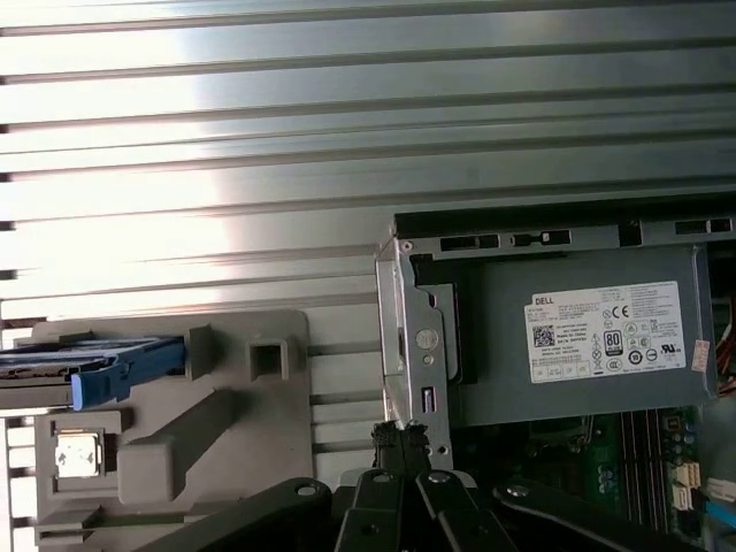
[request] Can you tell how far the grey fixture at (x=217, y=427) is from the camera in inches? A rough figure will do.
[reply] 13 inches or so.
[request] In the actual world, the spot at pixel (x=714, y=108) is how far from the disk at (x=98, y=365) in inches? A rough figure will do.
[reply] Close to 20 inches.
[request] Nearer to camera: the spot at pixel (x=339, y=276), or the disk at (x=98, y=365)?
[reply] The disk at (x=98, y=365), I think.
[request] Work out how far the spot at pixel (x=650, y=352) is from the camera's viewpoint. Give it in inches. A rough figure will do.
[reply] It's 9 inches away.
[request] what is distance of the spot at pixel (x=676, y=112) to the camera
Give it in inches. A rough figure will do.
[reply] 15 inches or so.
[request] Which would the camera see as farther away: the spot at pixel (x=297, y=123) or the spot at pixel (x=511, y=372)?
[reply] The spot at pixel (x=297, y=123) is the farther one.
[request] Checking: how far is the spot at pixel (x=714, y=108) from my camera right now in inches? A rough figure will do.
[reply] Close to 15 inches.
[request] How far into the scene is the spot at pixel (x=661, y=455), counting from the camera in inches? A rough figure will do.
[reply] 14 inches.
